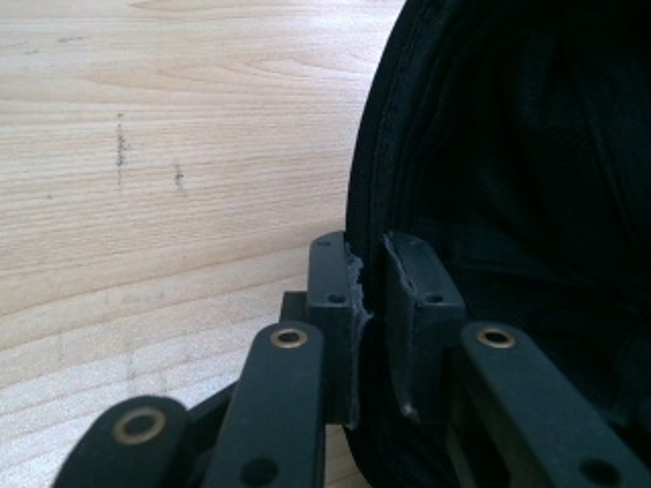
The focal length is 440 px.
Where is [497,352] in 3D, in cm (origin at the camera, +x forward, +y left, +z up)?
(6.7, -2.6, -1.7)

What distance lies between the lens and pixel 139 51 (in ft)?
0.672

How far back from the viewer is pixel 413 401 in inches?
3.12

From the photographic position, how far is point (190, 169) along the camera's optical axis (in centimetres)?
17.1

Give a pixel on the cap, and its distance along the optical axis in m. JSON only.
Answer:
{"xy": [550, 153], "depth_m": 0.149}

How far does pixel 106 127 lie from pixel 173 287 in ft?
0.264

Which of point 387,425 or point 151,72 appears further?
point 151,72

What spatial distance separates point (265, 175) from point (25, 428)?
111 mm

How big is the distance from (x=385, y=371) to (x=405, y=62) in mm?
72

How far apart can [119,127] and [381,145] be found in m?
0.124

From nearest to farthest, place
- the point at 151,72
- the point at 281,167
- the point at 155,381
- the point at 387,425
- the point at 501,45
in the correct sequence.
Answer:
the point at 387,425 < the point at 155,381 < the point at 501,45 < the point at 281,167 < the point at 151,72

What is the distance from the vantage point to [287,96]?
0.657 ft

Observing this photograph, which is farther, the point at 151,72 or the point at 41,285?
the point at 151,72

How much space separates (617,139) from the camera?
139 mm

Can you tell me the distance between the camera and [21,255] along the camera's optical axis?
0.468ft

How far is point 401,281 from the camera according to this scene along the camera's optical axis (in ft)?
0.279

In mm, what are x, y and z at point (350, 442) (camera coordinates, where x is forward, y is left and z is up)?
(95, -5, -43)

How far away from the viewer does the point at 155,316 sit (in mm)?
138
